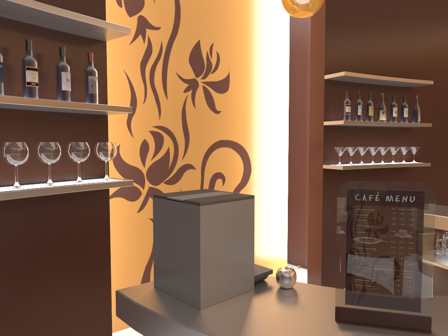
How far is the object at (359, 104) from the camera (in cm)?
383.5
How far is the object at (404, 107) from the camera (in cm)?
413.4
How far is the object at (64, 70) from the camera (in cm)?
204.0
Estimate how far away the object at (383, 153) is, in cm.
405.0
